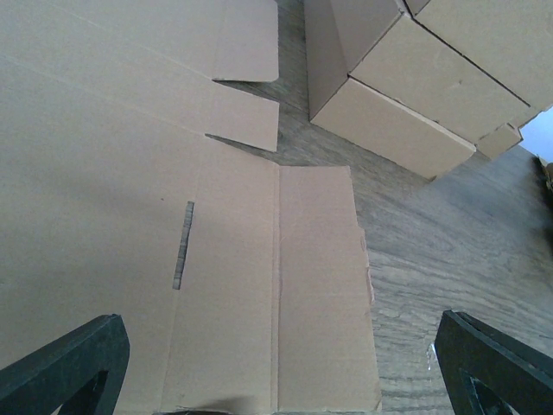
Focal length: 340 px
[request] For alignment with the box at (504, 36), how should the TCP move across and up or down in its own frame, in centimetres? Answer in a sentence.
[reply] Shift 17.2cm to the right and 8.4cm up.
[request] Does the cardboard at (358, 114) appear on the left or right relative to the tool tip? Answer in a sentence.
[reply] I'm going with right.
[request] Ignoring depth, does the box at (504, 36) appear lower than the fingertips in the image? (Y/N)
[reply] N.
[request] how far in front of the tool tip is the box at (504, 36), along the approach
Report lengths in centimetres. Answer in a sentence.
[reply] That'd be 21.9cm.
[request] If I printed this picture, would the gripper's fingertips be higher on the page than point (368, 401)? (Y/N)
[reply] Y.
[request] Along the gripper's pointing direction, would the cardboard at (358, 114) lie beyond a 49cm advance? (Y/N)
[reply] N
